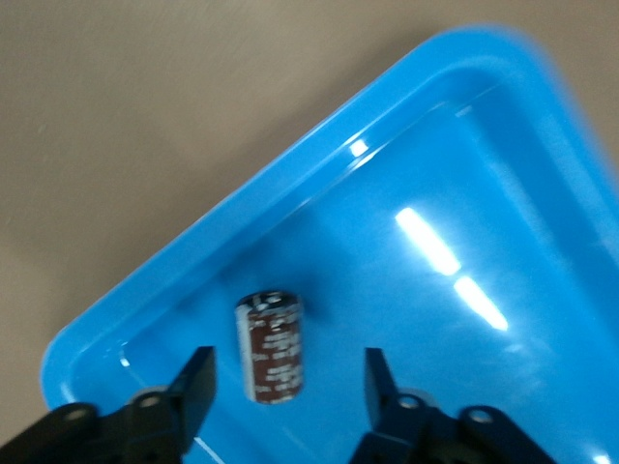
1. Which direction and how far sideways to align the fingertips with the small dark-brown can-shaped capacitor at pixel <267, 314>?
Left: 1 cm.
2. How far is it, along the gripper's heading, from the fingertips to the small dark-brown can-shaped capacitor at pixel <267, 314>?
1 cm.
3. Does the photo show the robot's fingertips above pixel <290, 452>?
Yes.
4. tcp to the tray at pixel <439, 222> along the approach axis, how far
3 cm.
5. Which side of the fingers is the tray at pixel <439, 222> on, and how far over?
Right: 7 cm.
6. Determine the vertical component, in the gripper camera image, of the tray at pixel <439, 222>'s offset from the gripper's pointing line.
Up: 7 cm.
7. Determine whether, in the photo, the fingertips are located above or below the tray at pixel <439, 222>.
Below.
